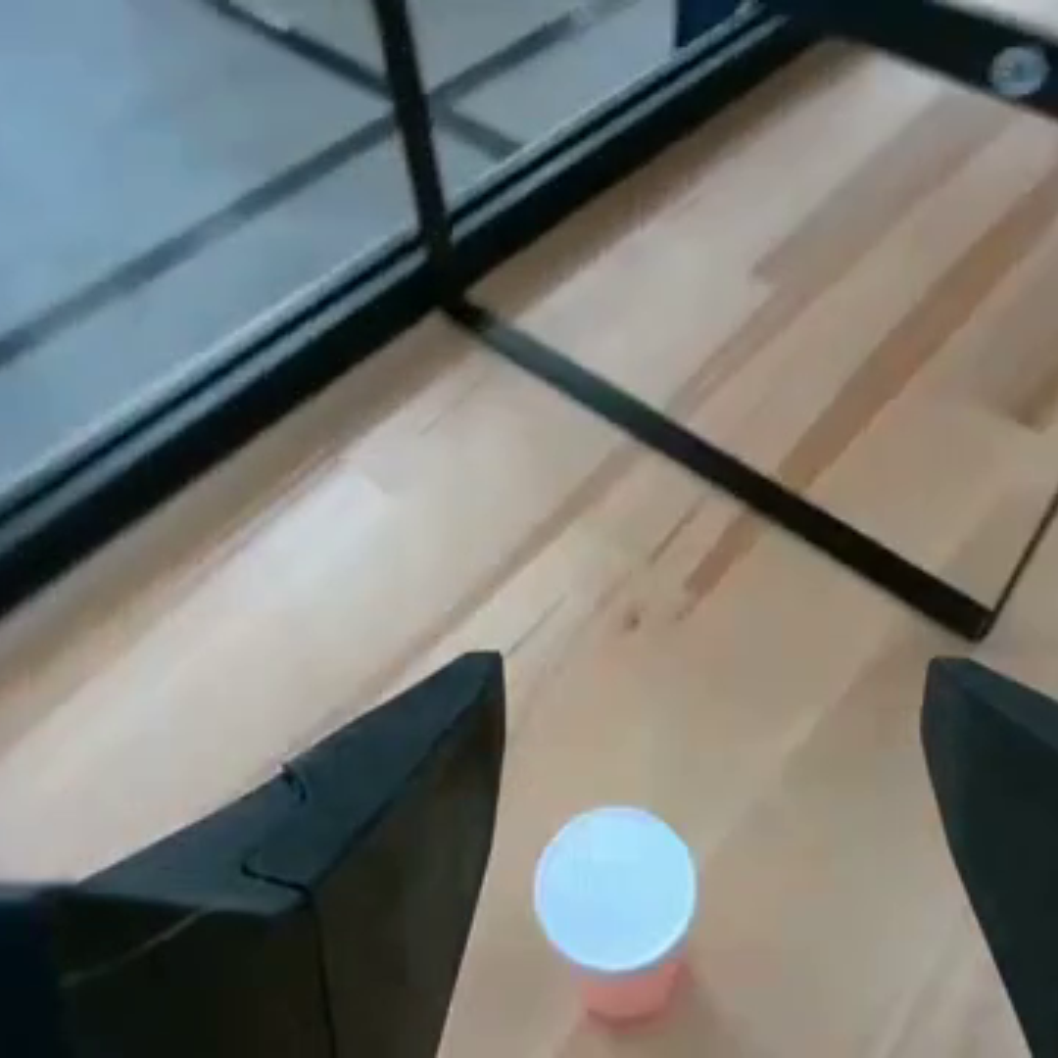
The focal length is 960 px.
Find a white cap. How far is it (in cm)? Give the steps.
Location: (615, 909)
Endpoints: (615, 806), (615, 974)
Size in pixels = 974 - 806 = 168 px
Actual size ≈ 2.6 cm
Depth = focal length × actual size / size in pixels = 960 × 2.6 / 168 = 14.9 cm
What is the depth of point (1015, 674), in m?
0.238
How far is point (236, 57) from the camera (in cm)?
201.1
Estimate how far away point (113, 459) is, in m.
0.261
